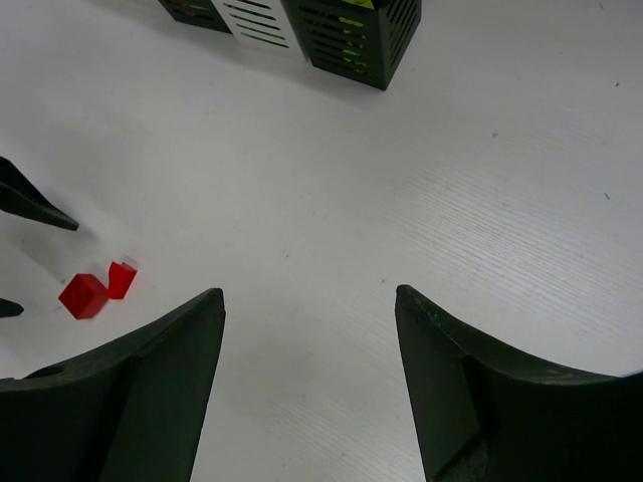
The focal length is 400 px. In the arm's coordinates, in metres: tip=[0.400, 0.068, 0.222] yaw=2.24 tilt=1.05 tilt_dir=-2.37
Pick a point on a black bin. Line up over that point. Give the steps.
Black bin: pixel (354, 39)
Where the gripper would land: (362, 304)
Offset right in the picture ≈ 0.008 m (measured parallel to the ground, though from here the point appears left of the landing spot)
Offset up in the picture ≈ 0.191 m
Picture right, in the arm's axes = (cos(yaw), sin(yaw)) = (cos(2.24), sin(2.24)) = (-0.620, 0.784)
Picture up, in the arm's axes = (-sin(yaw), cos(yaw)) = (-0.784, -0.620)
Move = offset right · picture right + offset up · picture up = 0.008 · (-0.620, 0.784) + 0.191 · (-0.784, -0.620) = (-0.155, -0.112) m
Target = tip + move = (0.400, 0.068) + (-0.155, -0.112) = (0.245, -0.044) m
Length of the move = √((-0.155)² + (-0.112)²) = 0.191 m
Lined up to begin with (within 0.02 m)? 0.191 ≥ 0.02, so no
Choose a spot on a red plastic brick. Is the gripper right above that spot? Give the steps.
Red plastic brick: pixel (83, 296)
Where the gripper would land: (362, 304)
Offset right in the picture ≈ -0.262 m
Offset up in the picture ≈ 0.011 m
Picture right, in the arm's axes = (cos(yaw), sin(yaw)) = (cos(2.24), sin(2.24)) = (-0.620, 0.784)
Picture up, in the arm's axes = (-sin(yaw), cos(yaw)) = (-0.784, -0.620)
Move = offset right · picture right + offset up · picture up = -0.262 · (-0.620, 0.784) + 0.011 · (-0.784, -0.620) = (0.154, -0.212) m
Target = tip + move = (0.400, 0.068) + (0.154, -0.212) = (0.554, -0.144) m
Length of the move = √(0.154² + (-0.212)²) = 0.262 m
Lined up (within 0.02 m)? 0.262 ≥ 0.02, so no
